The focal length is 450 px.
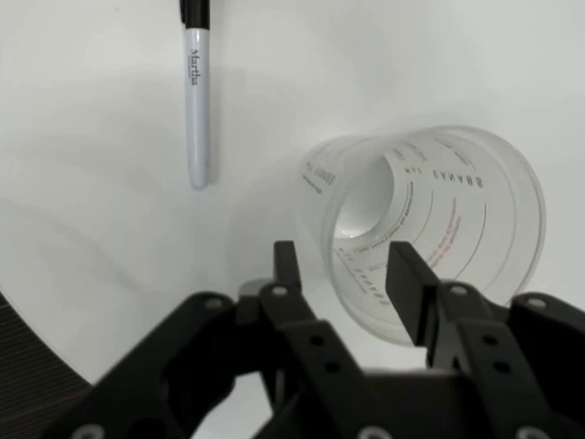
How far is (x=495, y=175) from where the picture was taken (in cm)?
20.9

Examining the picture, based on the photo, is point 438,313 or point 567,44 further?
point 567,44

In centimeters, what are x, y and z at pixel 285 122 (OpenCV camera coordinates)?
(-0.5, -5.9, 27.4)

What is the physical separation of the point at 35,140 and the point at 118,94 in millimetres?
53

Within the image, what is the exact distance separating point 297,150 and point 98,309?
16.1 centimetres

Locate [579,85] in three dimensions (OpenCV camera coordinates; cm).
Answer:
(19.2, -9.0, 31.6)

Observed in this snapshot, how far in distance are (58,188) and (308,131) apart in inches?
5.98

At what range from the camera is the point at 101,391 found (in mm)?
85

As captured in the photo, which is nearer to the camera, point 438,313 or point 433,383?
point 433,383

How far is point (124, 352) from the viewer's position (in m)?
0.288

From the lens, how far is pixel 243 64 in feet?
0.850

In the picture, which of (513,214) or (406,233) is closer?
(513,214)

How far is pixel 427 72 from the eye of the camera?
288 mm

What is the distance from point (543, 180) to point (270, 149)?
19.7 centimetres

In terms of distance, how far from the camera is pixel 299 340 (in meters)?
0.097

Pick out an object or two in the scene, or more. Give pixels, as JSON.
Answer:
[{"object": "cup", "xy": [467, 226]}]

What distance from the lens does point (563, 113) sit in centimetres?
31.8

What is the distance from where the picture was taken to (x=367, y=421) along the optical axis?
2.89 inches
